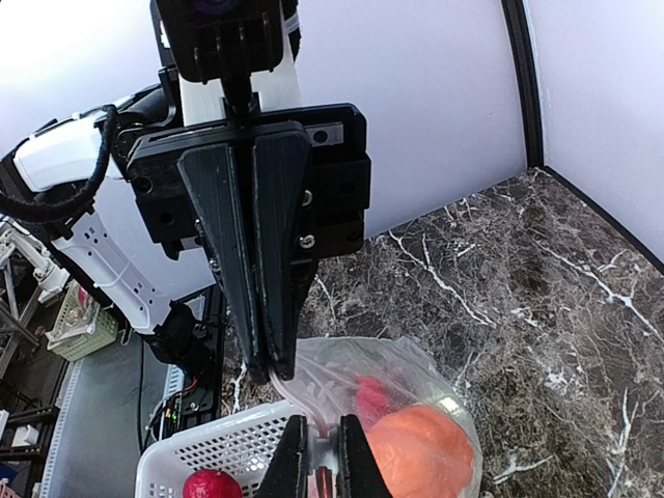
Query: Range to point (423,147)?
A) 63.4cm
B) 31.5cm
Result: A
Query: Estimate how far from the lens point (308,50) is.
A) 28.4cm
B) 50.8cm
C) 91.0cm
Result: B
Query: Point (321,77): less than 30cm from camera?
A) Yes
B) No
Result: B
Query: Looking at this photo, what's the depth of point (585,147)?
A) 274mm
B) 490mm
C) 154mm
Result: B
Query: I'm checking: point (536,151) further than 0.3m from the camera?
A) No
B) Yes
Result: B
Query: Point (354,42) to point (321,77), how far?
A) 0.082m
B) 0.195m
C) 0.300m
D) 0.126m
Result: A
